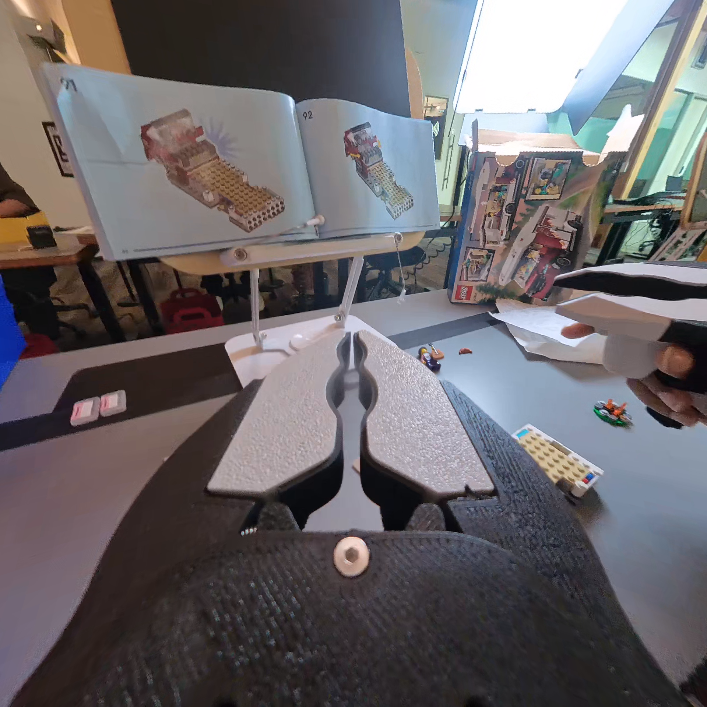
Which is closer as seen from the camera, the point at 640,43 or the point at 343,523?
the point at 343,523

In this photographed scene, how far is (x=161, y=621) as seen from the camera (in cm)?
4.3

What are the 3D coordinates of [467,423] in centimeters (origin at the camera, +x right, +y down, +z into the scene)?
(3.1, 1.9, 8.1)

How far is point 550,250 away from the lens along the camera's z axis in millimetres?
537

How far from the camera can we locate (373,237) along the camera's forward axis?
1.138ft

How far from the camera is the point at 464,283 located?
590mm

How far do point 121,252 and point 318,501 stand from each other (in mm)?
276

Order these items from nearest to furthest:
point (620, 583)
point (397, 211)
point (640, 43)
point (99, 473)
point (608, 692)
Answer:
point (608, 692)
point (620, 583)
point (99, 473)
point (397, 211)
point (640, 43)

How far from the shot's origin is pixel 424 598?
0.04m

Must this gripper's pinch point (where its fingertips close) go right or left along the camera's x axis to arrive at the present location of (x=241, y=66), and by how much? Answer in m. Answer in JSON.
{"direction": "left", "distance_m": 0.099}

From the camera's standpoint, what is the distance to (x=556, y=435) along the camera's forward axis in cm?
30.3

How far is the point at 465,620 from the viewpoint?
0.04 m

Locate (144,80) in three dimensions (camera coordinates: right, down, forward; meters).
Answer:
(-0.159, -0.207, 0.225)

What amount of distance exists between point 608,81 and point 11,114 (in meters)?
4.65

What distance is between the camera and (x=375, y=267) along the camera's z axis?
2304mm

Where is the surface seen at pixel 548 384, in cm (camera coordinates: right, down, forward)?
(24.8, 3.9, 37.7)

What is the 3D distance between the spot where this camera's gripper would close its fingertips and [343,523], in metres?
0.16

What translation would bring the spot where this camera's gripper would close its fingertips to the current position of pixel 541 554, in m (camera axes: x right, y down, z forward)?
(0.035, 0.046, -0.090)

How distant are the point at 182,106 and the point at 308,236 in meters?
0.14

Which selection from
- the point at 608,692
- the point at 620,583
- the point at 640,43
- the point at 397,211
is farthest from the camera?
the point at 640,43

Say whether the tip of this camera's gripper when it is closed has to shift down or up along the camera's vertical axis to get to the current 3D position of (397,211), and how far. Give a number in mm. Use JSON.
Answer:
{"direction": "up", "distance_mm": 164}

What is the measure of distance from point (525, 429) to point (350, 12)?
45.6cm

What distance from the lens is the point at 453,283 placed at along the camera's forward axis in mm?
612

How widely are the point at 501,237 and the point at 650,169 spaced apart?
22.856ft

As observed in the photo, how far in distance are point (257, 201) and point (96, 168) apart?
0.12 metres

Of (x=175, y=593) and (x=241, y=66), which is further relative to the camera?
(x=241, y=66)

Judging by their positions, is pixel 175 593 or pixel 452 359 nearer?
pixel 175 593
